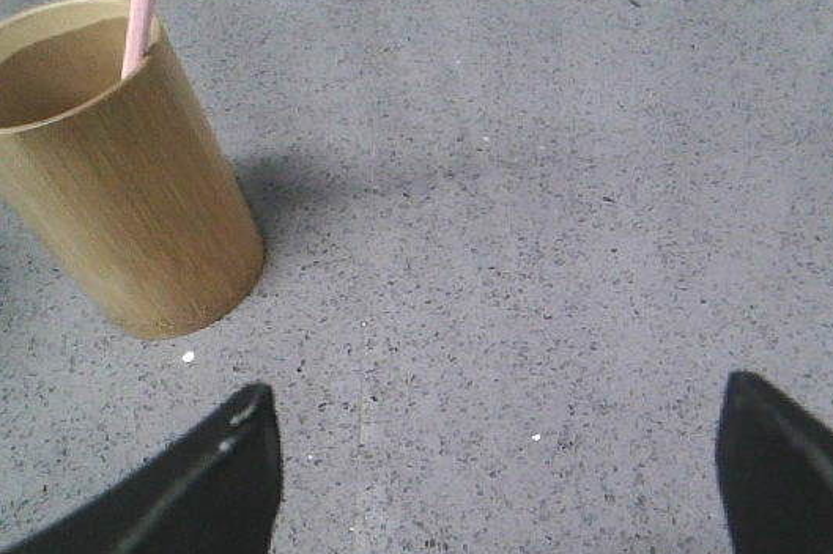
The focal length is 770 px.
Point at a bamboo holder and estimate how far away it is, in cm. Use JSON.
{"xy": [112, 164], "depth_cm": 28.0}
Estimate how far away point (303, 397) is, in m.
0.331
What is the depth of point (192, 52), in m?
0.505
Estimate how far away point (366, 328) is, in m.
0.352
